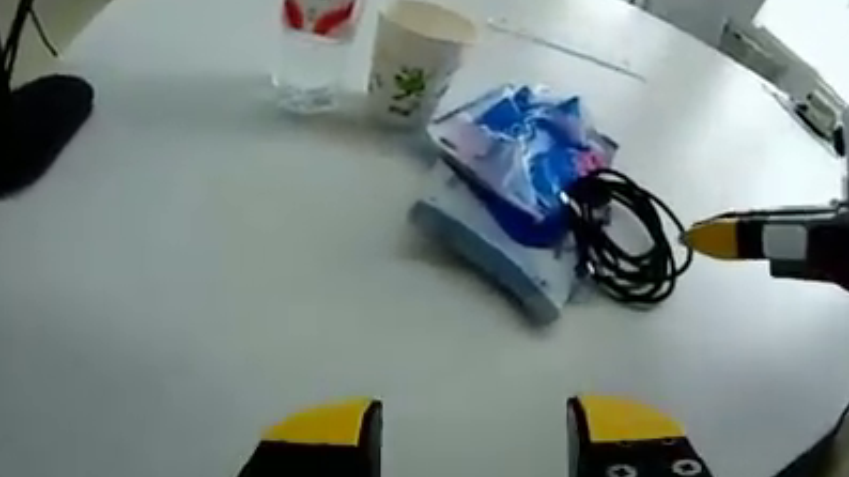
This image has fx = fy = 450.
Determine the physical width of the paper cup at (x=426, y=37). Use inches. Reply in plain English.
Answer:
Measured across, the paper cup at (x=426, y=37) comes to 2.2 in.
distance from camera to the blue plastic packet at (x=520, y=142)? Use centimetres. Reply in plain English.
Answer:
From the lens, the blue plastic packet at (x=520, y=142) is about 27.3 cm away.
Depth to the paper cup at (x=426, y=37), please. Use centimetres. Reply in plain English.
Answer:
The range from the camera to the paper cup at (x=426, y=37) is 26.9 cm.
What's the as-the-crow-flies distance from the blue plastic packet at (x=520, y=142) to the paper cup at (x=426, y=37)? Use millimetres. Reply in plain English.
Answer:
A string stretched from the blue plastic packet at (x=520, y=142) to the paper cup at (x=426, y=37) would measure 89 mm.
